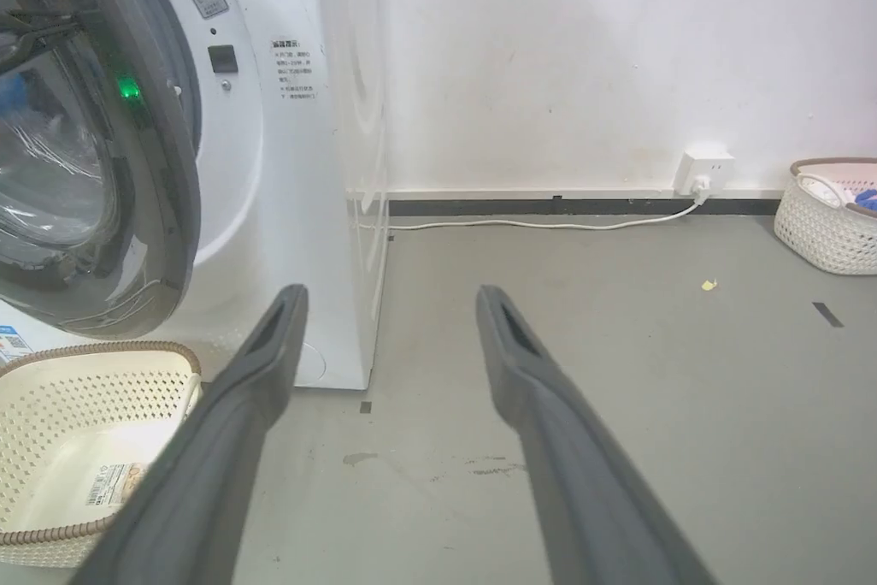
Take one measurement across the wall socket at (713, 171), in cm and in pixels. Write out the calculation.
Physical size ~ 11.9 cm
Edge pixels: (677, 171), (734, 171)
Size in the image = 734 - 677 = 57 px
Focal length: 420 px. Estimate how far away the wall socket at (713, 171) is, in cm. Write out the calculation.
Distance = focal length * physical size / size in the image = 420 * 11.9 / 57 = 87.7 cm
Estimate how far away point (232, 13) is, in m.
0.340
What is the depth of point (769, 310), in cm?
73.5
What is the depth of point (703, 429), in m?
0.570
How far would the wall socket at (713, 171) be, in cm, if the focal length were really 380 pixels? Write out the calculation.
Distance = focal length * physical size / size in the image = 380 * 11.9 / 57 = 79.3 cm
